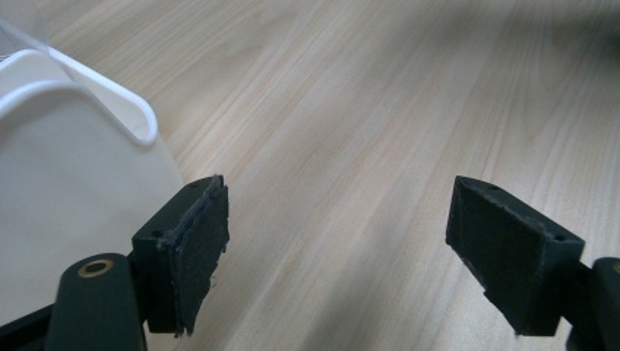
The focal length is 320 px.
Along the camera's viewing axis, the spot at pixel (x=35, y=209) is 8.2 centimeters out.
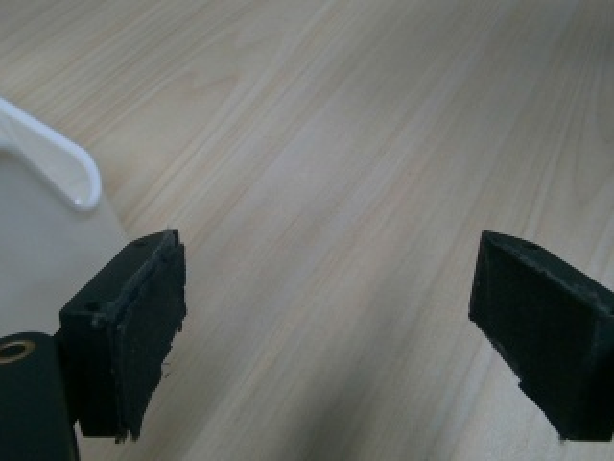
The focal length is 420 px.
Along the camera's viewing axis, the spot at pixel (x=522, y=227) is 17.3 centimeters out.
